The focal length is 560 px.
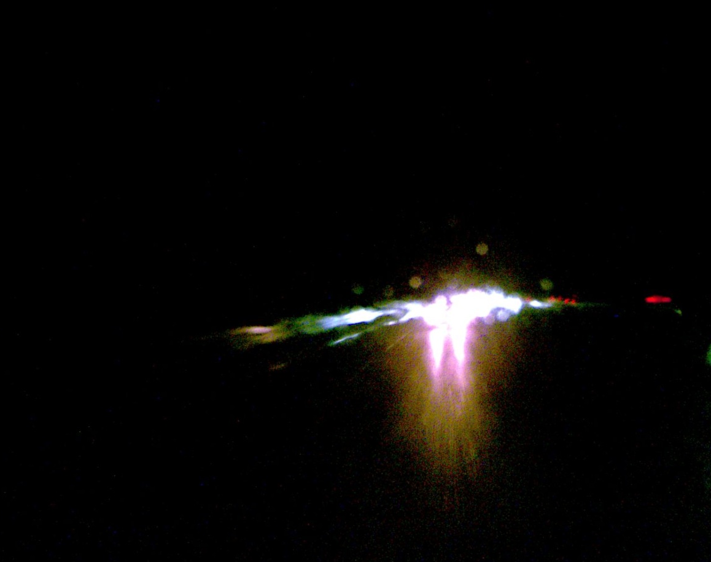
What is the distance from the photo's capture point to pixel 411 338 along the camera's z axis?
76.5ft

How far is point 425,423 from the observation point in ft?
24.5

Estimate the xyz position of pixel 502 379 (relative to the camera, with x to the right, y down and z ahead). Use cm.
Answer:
(294, 197, 1083)

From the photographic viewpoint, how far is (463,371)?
40.0 ft

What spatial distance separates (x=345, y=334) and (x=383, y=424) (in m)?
18.4

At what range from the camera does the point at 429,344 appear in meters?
20.2

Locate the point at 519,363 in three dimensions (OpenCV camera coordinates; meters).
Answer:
(3.98, 2.00, 13.11)

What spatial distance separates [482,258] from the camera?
126 inches

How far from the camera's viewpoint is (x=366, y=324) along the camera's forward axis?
33.4 m

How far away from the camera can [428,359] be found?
15.0 m

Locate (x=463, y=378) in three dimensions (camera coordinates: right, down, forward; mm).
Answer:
(2255, 2016, 11362)

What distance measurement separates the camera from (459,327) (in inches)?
1135

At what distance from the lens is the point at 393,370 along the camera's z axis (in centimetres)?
1320
